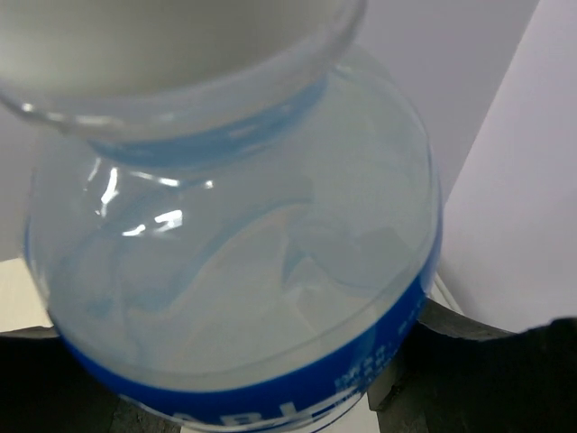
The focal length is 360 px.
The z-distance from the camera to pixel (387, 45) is 457 millimetres.
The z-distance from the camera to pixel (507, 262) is 620 millimetres.
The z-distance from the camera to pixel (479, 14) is 461 millimetres.
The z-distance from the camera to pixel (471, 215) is 685 millimetres.
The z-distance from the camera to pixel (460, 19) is 459 millimetres.
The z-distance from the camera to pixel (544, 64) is 480 millimetres.
